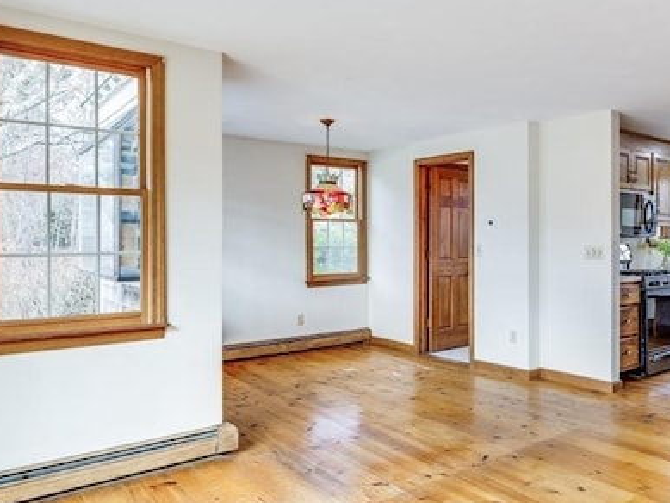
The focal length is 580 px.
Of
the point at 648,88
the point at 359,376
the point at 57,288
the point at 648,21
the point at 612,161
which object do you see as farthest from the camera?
the point at 359,376

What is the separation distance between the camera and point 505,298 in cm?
521

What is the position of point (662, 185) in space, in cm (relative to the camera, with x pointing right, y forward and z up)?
(334, 549, 68)

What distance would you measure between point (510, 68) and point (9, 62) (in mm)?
2689

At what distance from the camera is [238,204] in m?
6.20

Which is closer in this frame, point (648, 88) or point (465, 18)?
point (465, 18)

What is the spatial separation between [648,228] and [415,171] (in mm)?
2460

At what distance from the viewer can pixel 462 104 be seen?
4428 millimetres

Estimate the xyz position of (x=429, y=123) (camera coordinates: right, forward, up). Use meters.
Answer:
(0.88, 5.21, 1.18)

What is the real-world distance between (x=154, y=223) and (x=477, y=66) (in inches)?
82.4

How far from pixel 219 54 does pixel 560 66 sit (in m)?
2.03

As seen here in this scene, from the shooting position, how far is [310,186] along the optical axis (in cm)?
662

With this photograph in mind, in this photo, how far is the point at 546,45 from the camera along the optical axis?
119 inches

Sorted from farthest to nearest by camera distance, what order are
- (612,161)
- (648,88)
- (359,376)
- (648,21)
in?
(359,376) → (612,161) → (648,88) → (648,21)

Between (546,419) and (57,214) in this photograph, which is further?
(546,419)

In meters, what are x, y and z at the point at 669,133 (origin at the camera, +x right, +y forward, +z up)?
(3.30, 5.30, 1.17)

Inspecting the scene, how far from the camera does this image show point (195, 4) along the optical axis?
2.74 meters

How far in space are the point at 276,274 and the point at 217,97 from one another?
3.15 metres

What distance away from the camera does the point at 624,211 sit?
16.4ft

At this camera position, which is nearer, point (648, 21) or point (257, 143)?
point (648, 21)

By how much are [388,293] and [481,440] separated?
3270 millimetres

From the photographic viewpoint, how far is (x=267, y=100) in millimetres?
4535

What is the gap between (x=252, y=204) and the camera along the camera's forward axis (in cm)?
626
